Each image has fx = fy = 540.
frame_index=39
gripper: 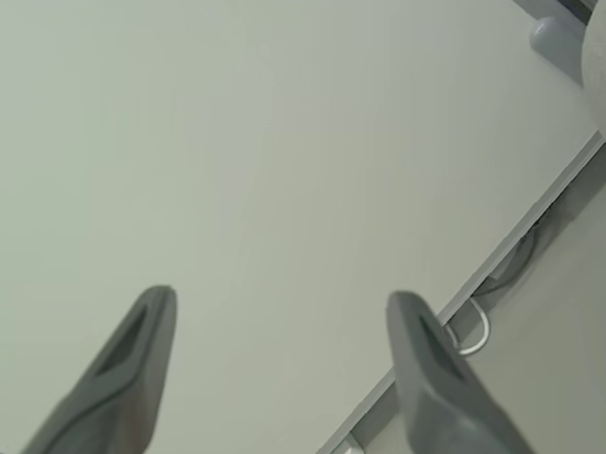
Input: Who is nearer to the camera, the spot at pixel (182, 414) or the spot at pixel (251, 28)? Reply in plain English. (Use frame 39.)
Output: In the comparison between the spot at pixel (182, 414) and the spot at pixel (251, 28), the closer to the camera is the spot at pixel (251, 28).
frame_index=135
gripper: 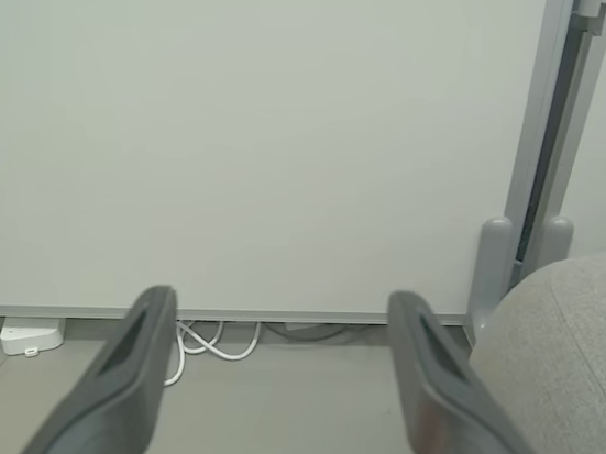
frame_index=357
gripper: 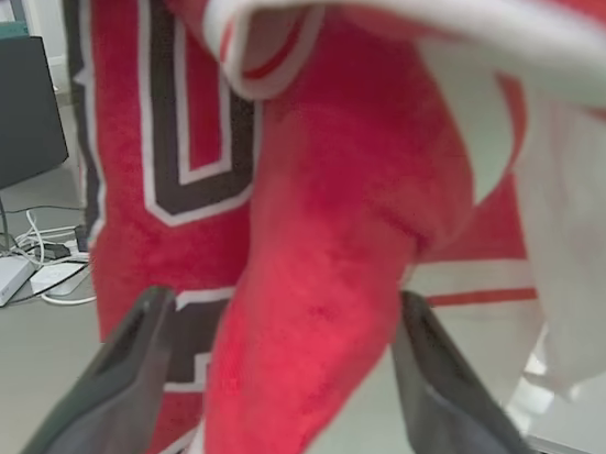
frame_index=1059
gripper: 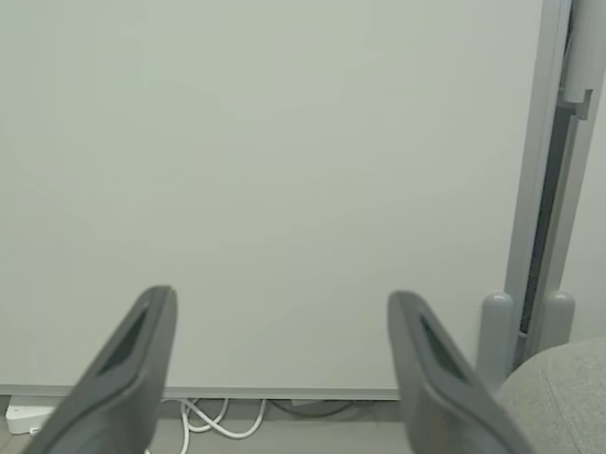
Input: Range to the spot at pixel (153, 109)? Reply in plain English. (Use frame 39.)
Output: The depth of the spot at pixel (153, 109) is 26.0 inches.
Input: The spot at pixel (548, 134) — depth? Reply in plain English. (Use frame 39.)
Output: The z-distance from the camera to the spot at pixel (548, 134) is 28.5 inches.
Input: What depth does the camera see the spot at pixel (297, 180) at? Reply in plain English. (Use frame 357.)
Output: The spot at pixel (297, 180) is at a depth of 2.8 inches.
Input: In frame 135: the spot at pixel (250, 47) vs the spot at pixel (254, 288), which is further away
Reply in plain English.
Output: From the camera's viewpoint, the farther of the spot at pixel (250, 47) and the spot at pixel (254, 288) is the spot at pixel (254, 288).
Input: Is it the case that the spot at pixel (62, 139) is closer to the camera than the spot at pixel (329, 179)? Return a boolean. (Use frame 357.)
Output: false
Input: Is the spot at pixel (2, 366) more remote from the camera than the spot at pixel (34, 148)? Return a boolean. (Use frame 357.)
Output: false
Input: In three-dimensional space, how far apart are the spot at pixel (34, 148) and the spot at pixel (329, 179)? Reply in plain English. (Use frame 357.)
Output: Between the spot at pixel (34, 148) and the spot at pixel (329, 179), the distance is 84.3 inches.
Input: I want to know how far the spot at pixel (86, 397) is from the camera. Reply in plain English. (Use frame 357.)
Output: The distance between the lens and the spot at pixel (86, 397) is 3.0 inches.
